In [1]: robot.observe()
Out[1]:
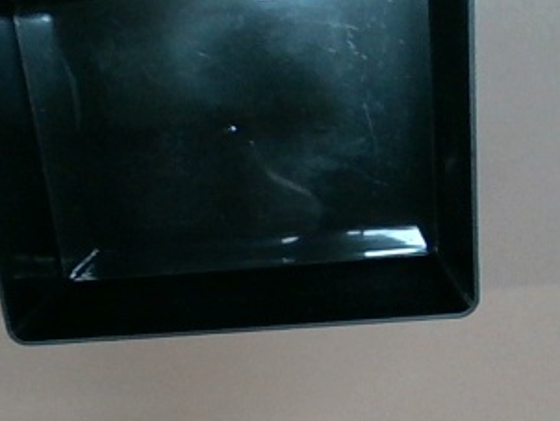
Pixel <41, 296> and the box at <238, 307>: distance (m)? 0.152m
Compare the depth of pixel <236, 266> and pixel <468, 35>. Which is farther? pixel <236, 266>
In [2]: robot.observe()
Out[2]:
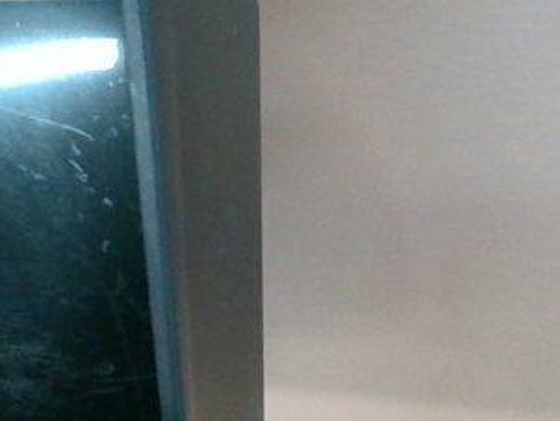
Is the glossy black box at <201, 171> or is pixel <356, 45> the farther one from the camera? pixel <356, 45>
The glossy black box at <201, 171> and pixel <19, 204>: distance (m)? 0.111m
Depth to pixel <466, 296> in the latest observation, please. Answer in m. 0.360m
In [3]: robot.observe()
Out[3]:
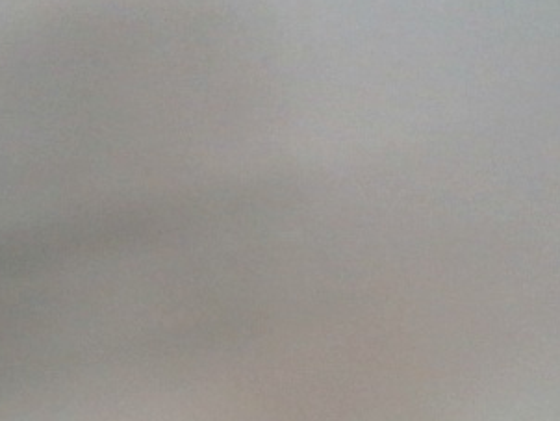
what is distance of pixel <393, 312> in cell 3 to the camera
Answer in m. 0.577m
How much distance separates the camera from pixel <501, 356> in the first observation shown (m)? 0.584m
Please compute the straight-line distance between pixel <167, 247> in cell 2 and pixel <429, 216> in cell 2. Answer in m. 0.243m
